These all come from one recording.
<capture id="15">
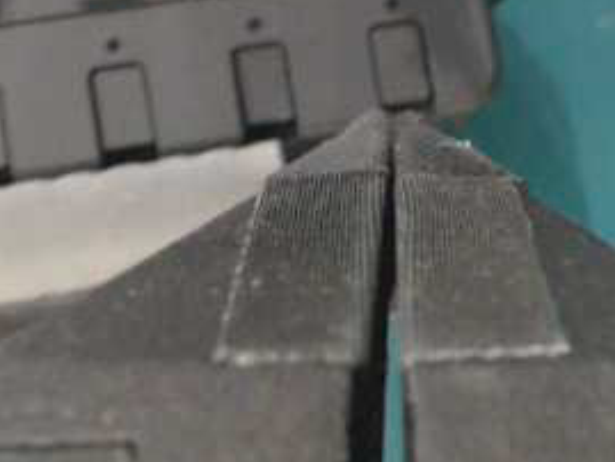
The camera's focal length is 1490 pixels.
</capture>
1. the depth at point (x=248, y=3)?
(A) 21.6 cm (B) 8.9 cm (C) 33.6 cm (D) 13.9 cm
A
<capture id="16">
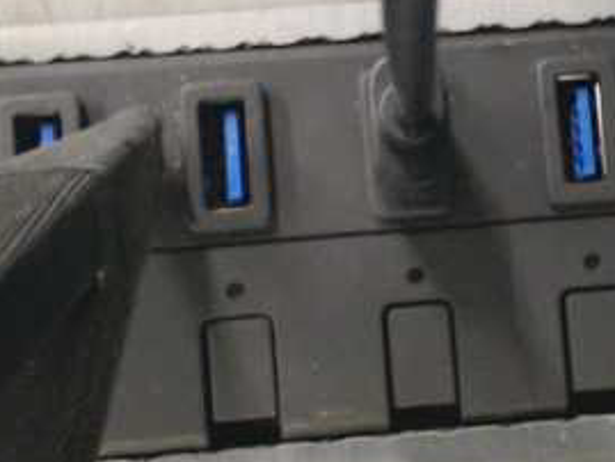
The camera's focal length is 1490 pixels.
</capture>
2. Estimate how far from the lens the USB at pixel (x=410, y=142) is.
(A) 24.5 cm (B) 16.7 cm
B
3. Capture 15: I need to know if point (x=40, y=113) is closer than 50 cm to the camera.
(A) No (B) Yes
B
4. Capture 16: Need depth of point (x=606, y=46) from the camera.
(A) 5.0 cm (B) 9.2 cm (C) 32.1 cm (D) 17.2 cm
D
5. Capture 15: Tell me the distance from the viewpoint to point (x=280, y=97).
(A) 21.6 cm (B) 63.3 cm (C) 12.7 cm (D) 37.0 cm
A
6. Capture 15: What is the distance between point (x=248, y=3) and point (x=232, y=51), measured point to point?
0.7 cm
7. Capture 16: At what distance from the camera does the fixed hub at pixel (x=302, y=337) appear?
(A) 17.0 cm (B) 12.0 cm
A
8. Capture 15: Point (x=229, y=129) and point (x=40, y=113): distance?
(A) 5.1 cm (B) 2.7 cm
B
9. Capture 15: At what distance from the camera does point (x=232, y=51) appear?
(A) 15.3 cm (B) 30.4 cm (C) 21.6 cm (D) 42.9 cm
C
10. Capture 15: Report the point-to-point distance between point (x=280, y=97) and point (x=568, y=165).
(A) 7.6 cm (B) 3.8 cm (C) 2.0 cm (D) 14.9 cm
A
